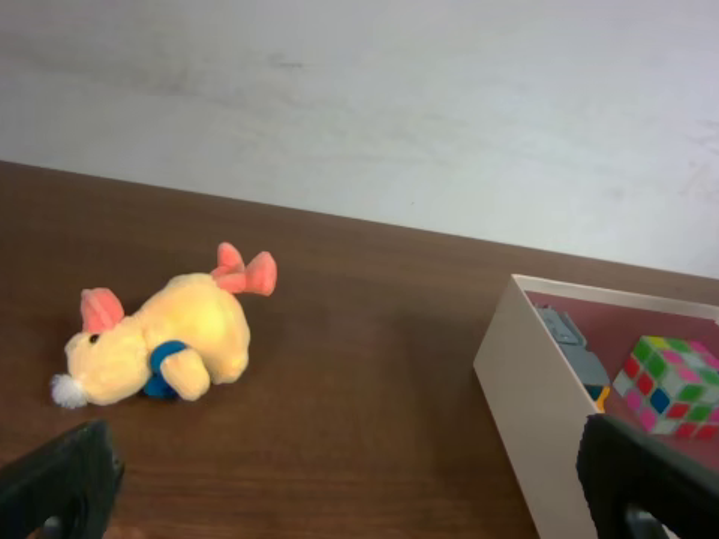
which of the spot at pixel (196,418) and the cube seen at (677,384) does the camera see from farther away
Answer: the cube seen at (677,384)
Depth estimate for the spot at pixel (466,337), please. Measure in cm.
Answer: 44.8 cm
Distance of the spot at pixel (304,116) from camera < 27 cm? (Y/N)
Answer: N
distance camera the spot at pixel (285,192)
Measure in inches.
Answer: 23.9 in
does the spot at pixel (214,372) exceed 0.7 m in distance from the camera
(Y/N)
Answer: N
